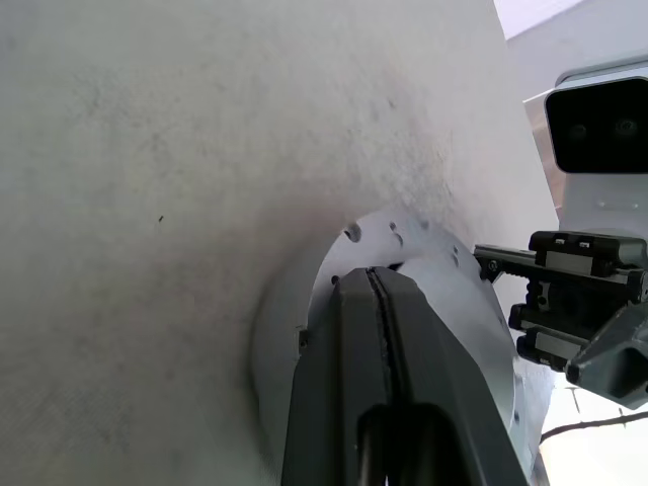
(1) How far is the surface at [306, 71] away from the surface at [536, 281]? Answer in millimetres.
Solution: Close to 130mm.
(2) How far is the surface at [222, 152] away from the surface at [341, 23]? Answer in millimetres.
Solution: Close to 112mm.
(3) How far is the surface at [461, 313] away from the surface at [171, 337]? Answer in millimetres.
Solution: Close to 94mm.
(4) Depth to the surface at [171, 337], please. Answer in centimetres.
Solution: Close to 9.7cm.
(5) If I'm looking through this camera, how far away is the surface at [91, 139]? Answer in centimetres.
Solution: 9.1cm from the camera.
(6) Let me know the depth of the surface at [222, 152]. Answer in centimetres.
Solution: The surface at [222, 152] sits about 12.1cm away.
